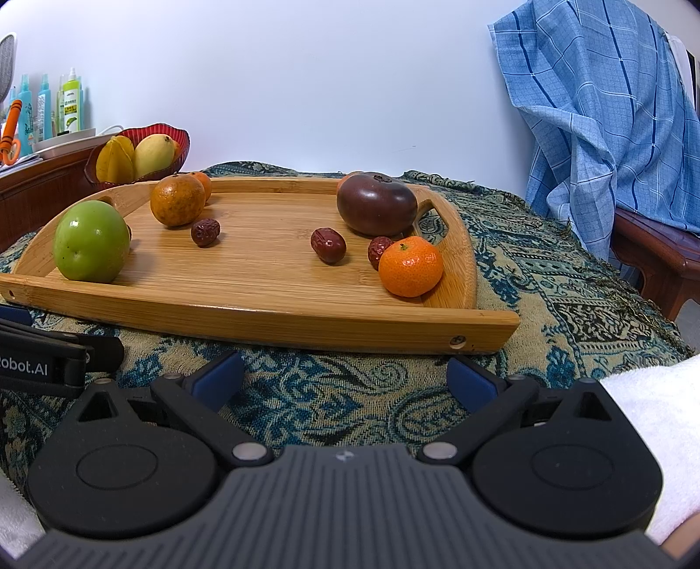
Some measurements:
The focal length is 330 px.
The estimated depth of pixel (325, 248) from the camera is 0.209 m.
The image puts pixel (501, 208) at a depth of 0.455 m.
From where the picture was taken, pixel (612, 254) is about 0.466 m away.
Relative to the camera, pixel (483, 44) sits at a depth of 0.543 m.
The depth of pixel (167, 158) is 0.467 m.
